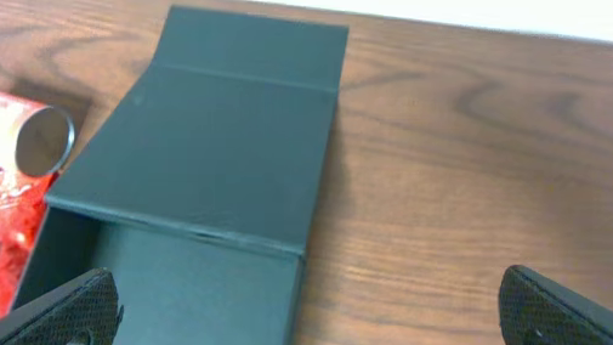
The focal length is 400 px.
farther object (the surface at (x=602, y=33) | the surface at (x=172, y=164)):
The surface at (x=602, y=33)
camera depth of the lid at (x=221, y=145):
13.3 inches
distance between the lid at (x=221, y=145) and the surface at (x=602, y=33):
15.9 inches
distance from camera to the surface at (x=270, y=116):
14.4 inches
3D distance between the surface at (x=172, y=164) and the surface at (x=352, y=173):
6.4 inches
depth reading for the surface at (x=352, y=173):
14.7 inches
